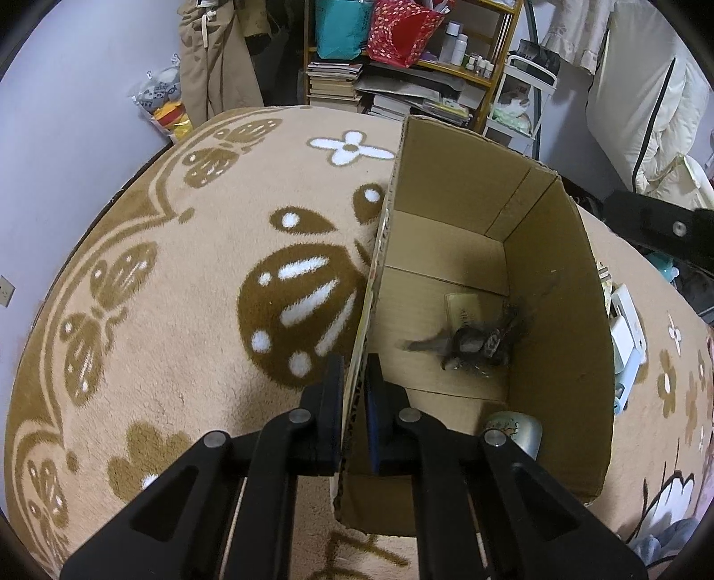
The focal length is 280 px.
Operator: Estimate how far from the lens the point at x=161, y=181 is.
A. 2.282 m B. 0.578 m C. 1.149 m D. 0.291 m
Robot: D.
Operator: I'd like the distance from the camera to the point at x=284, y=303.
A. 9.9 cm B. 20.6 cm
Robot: B.
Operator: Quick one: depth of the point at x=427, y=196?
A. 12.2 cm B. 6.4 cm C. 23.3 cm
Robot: C.
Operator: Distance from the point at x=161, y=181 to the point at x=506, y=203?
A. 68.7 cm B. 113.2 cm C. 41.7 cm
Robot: C.
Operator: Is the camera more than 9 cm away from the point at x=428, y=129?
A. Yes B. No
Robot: A.
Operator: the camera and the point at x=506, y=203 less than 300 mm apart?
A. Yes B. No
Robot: A.
